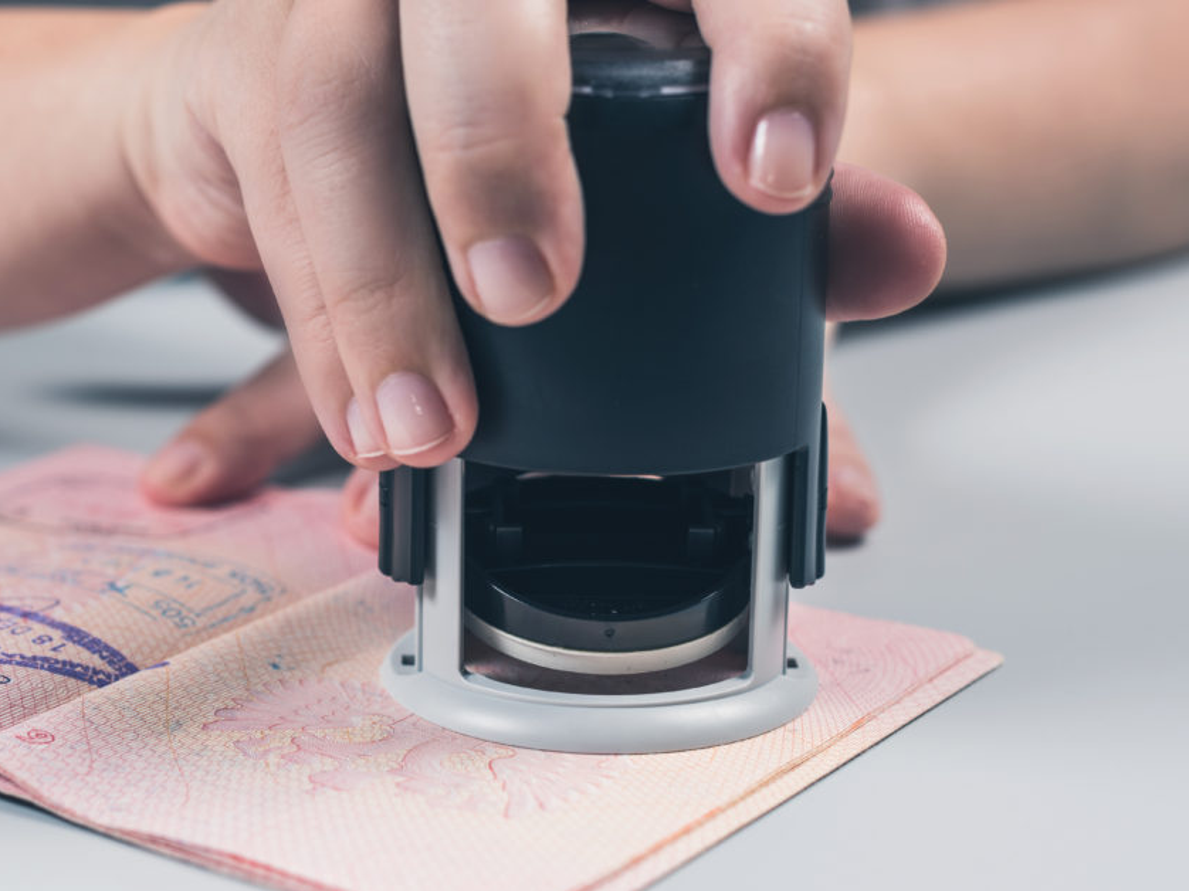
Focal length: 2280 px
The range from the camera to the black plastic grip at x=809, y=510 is 290 mm.
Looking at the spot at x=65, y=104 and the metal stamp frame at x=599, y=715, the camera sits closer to the metal stamp frame at x=599, y=715.
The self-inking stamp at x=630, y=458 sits 270 mm from the camera.
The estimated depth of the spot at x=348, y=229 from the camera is 278 mm.
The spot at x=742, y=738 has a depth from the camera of 288 mm.
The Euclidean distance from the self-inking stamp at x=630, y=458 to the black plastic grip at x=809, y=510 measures 32 mm.
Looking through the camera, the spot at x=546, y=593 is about 293 mm away.
